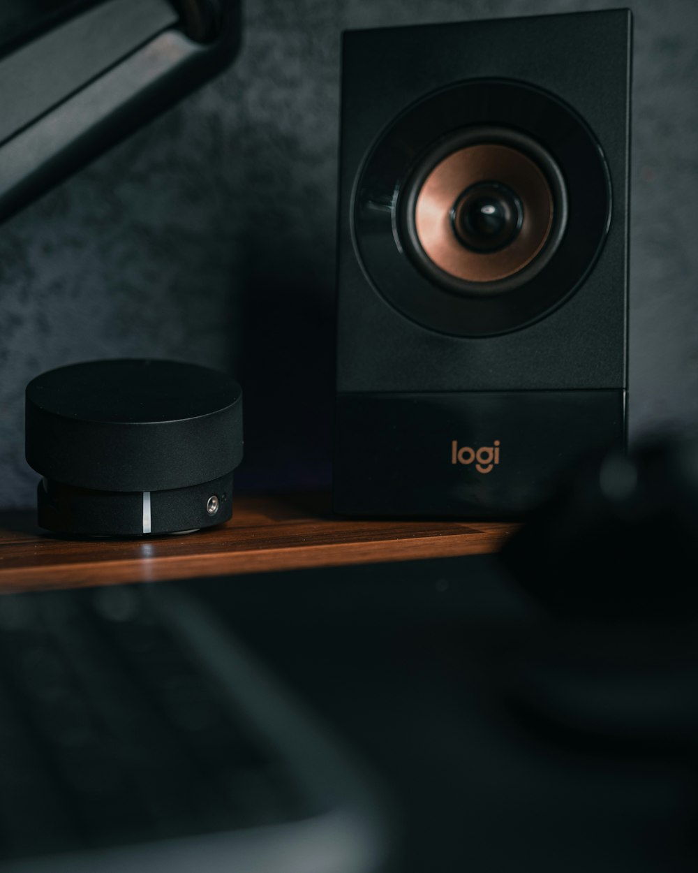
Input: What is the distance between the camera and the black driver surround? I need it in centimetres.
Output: 46
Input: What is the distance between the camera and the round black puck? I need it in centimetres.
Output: 41
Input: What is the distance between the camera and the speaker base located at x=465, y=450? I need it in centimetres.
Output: 45
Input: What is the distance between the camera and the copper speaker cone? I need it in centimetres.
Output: 46
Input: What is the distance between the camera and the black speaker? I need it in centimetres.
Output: 46
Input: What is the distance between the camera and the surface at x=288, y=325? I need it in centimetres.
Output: 57
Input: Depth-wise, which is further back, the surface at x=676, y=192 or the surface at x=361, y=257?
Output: surface at x=676, y=192
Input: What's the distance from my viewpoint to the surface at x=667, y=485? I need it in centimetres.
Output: 34
